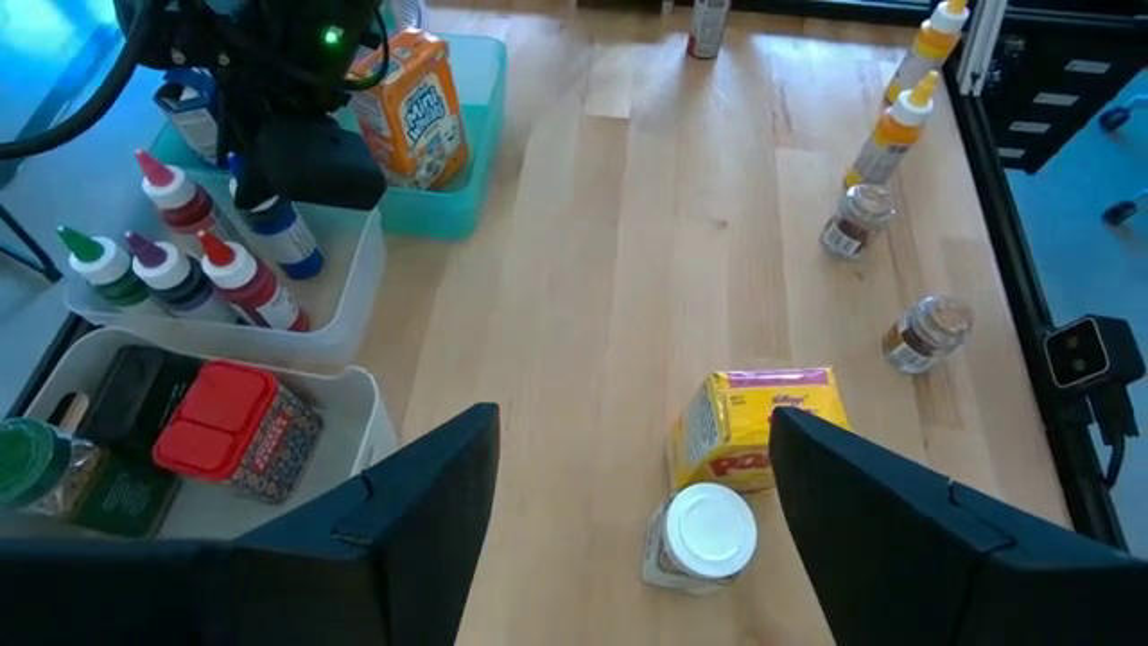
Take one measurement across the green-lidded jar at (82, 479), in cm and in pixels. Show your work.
True size ≈ 4.1 cm
Edges: (71, 522), (91, 446)
Size in the image = √((91 - 71)² + (522 - 446)²) = 79 px
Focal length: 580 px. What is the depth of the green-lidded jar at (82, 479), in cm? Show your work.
Depth = focal length · true size / size in the image = 580 · 4.1 / 79 = 30.1 cm
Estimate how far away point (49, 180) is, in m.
1.58
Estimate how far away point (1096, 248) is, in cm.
154.0
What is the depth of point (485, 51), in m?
0.52
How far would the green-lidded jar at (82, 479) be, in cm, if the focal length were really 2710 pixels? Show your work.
Depth = focal length · true size / size in the image = 2710 · 4.1 / 79 = 140.6 cm
